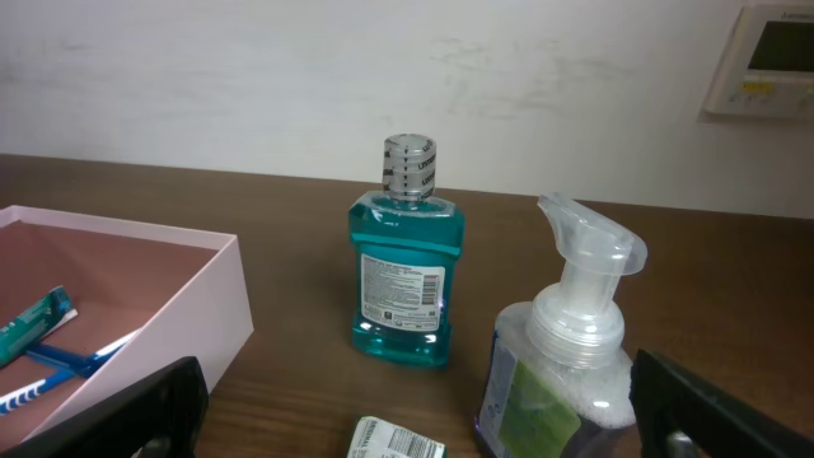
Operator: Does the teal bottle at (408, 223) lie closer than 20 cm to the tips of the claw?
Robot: yes
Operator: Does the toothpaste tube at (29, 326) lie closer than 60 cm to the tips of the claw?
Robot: yes
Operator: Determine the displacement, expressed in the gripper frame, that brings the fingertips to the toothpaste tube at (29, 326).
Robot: 28.3 cm to the left, then 12.5 cm down, then 17.6 cm forward
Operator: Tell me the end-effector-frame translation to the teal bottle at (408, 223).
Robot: 0.2 cm to the right, then 3.3 cm down, then 16.3 cm forward
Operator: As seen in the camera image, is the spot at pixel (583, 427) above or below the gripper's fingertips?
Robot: below
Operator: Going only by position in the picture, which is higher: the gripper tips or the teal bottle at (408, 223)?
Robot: the teal bottle at (408, 223)
